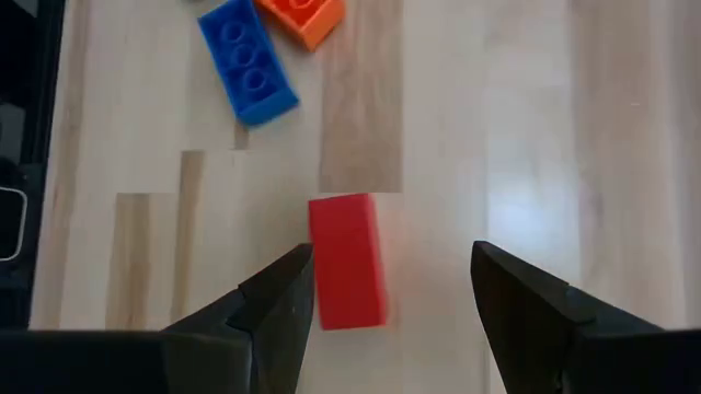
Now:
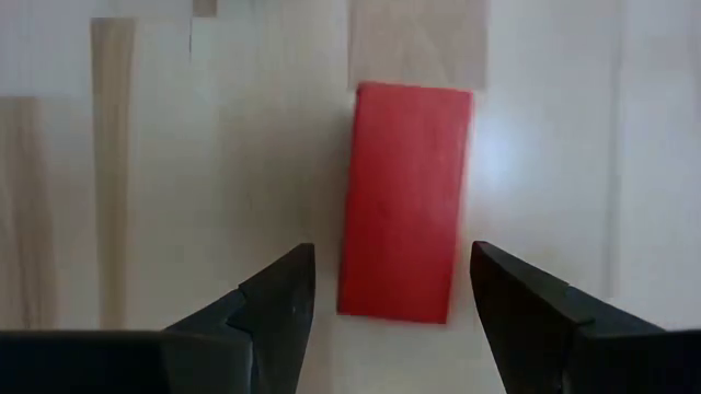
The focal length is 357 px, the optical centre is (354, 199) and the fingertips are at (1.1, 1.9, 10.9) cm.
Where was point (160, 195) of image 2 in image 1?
[210, 257]
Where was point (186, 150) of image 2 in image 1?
[226, 230]
